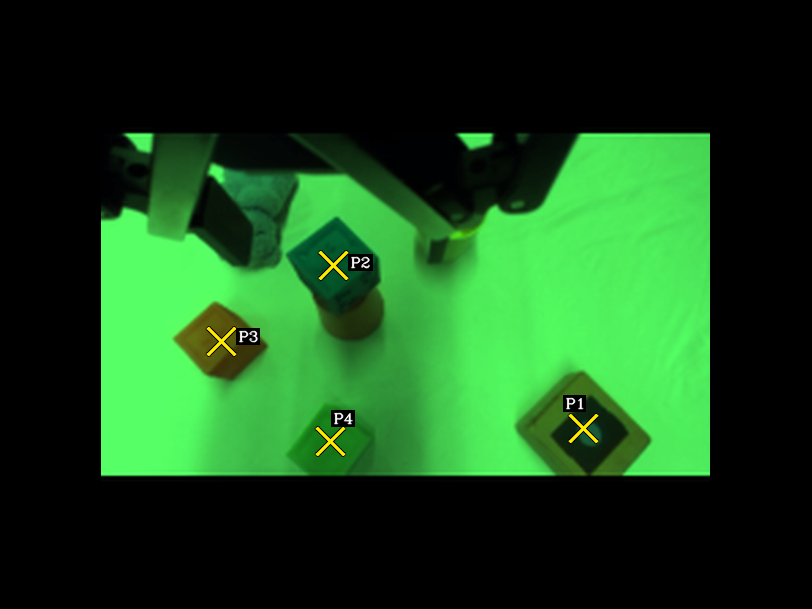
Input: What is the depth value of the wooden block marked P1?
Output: approximately 31.8 cm
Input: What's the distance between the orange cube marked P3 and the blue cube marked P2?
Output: approximately 14.9 cm
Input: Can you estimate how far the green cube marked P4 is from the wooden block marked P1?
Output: approximately 24.1 cm
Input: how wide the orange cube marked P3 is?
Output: approximately 7.4 cm
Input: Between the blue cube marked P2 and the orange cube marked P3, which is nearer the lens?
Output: the blue cube
